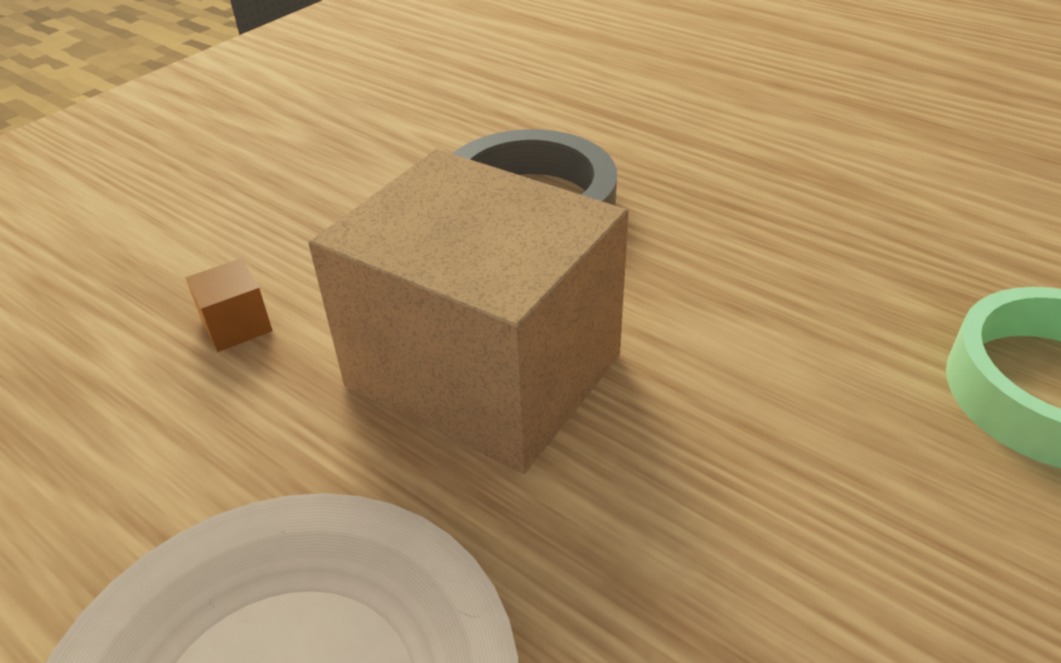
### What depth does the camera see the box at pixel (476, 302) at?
305 millimetres

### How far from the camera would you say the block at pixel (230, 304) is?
401 millimetres

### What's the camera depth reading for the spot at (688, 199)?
501 millimetres

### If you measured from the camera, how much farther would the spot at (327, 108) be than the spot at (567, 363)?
251 millimetres

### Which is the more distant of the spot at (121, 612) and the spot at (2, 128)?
the spot at (2, 128)

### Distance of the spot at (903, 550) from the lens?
320 millimetres

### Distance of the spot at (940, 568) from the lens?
314 millimetres

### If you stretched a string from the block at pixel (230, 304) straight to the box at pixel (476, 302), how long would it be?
156 millimetres

